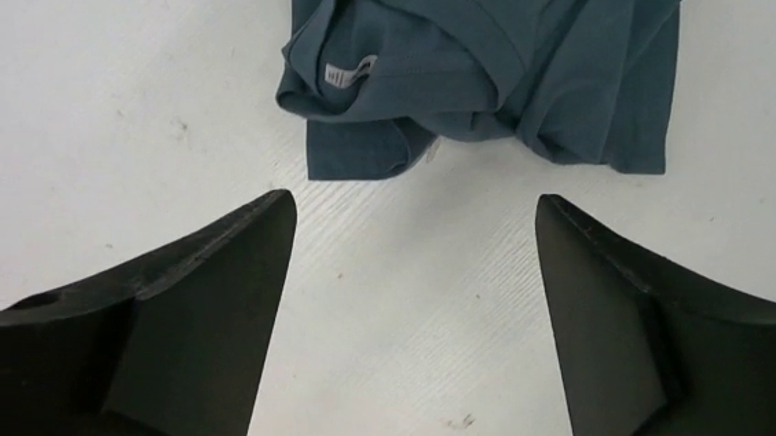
**Question:** Is the gripper horizontally offset to the right of the cloth located at x=500, y=8?
**Answer:** No.

**Question:** are my fingertips right of the small white label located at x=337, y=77?
**Answer:** Yes.

**Question:** To land on the small white label, should the cloth located at x=500, y=8 move up or down on screen?
**Answer:** down

